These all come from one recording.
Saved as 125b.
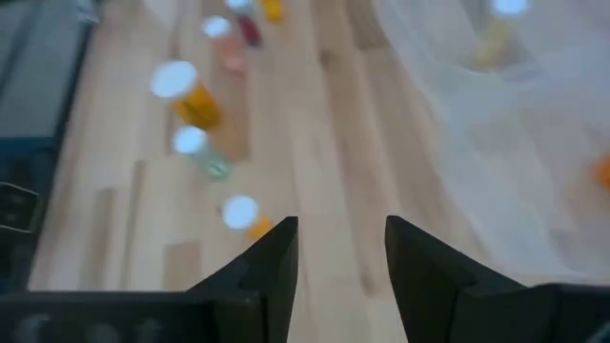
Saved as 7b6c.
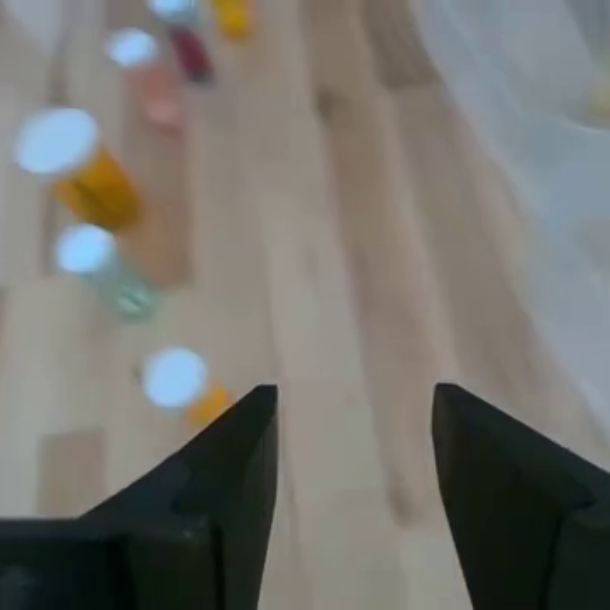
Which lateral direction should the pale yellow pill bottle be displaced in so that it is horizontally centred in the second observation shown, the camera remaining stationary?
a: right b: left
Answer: a
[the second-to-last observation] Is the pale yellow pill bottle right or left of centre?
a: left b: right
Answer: a
